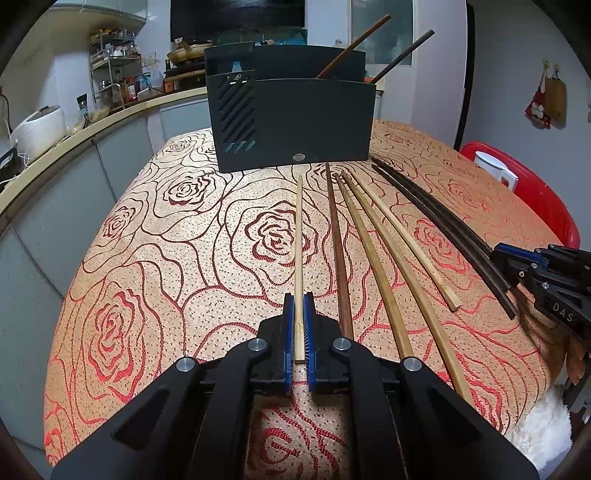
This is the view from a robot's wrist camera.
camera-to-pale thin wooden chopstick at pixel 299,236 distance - 7.0 in.
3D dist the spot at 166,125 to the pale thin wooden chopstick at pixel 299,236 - 43.6 in.
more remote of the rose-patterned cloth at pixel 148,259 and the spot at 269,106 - The spot at 269,106.
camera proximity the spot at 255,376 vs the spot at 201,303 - The spot at 255,376.
